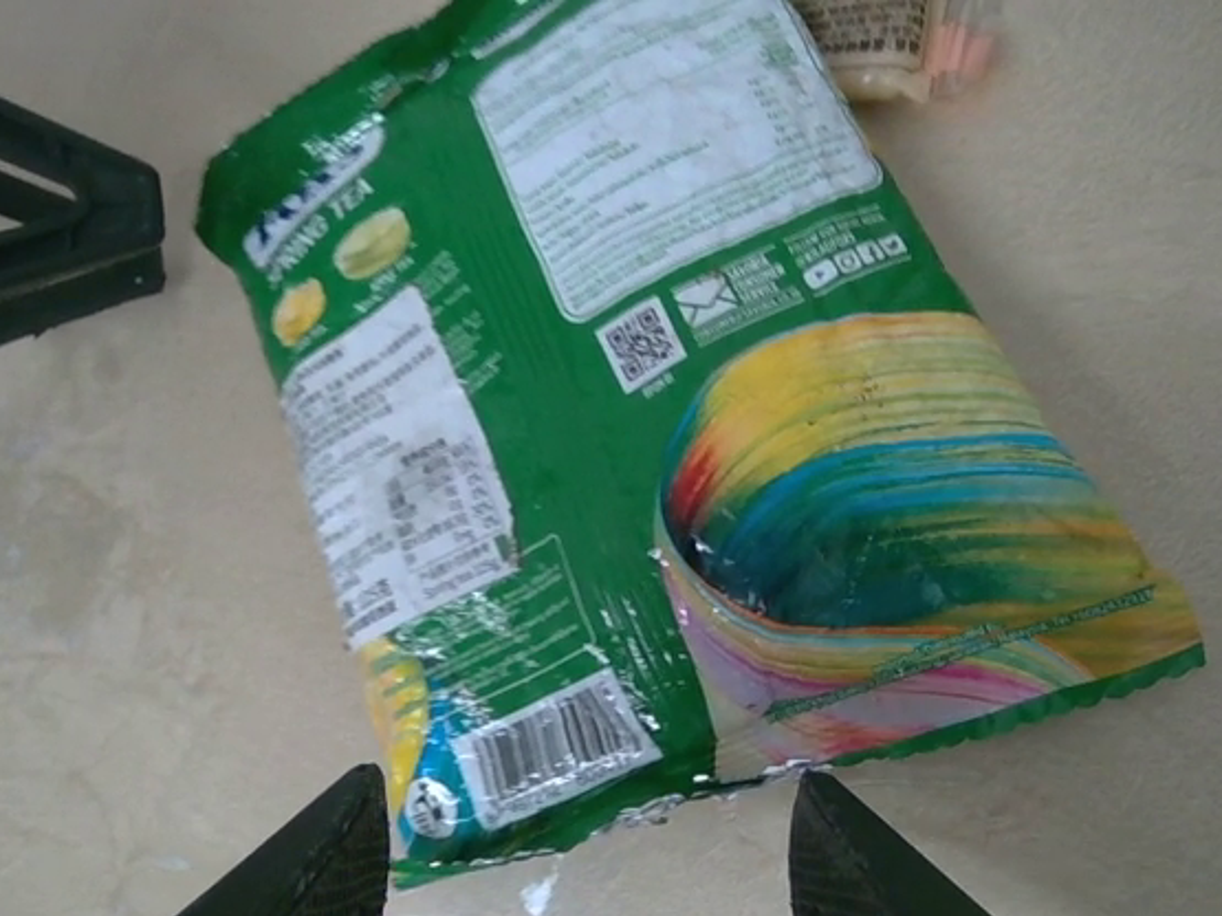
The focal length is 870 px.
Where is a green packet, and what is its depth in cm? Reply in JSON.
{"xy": [635, 397], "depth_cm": 14.1}
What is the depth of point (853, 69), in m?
0.158
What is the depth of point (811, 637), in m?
0.131
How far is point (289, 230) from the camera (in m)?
0.181
